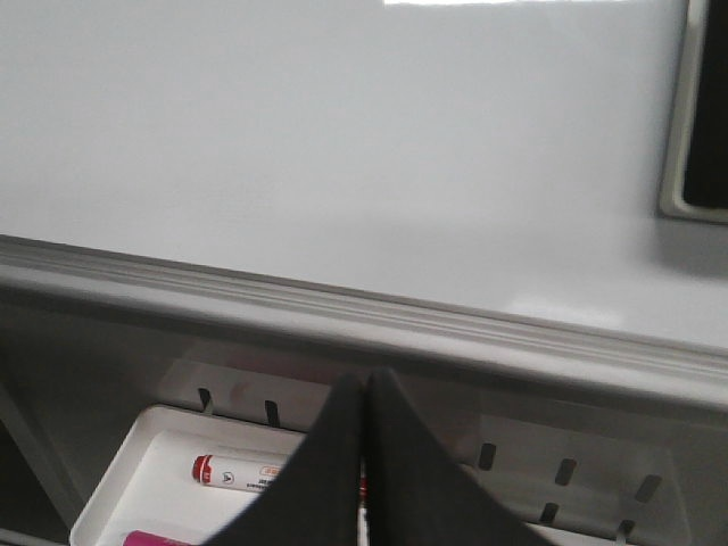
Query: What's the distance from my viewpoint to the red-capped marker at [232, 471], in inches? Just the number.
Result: 11.9
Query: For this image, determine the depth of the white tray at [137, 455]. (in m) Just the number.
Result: 0.306
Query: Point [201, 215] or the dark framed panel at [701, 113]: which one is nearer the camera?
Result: dark framed panel at [701, 113]
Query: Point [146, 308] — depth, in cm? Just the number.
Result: 20.1
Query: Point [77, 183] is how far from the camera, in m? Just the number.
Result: 0.212
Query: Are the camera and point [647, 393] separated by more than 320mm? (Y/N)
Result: N.
